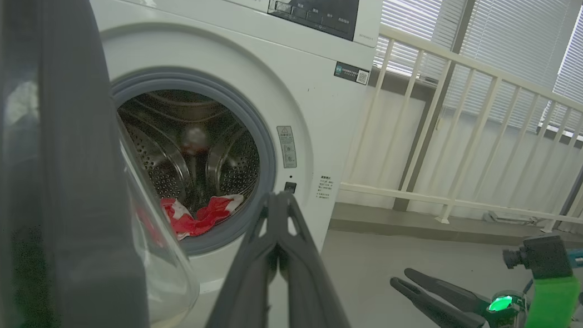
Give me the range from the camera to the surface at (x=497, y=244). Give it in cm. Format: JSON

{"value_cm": 171.4}

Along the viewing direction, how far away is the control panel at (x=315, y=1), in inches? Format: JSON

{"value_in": 16.7}

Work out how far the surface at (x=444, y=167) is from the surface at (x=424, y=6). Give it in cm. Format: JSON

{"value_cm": 91.1}

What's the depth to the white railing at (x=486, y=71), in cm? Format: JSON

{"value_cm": 150.3}

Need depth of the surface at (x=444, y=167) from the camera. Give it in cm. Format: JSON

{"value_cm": 166.0}

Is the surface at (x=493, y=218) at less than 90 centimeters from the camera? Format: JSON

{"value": false}

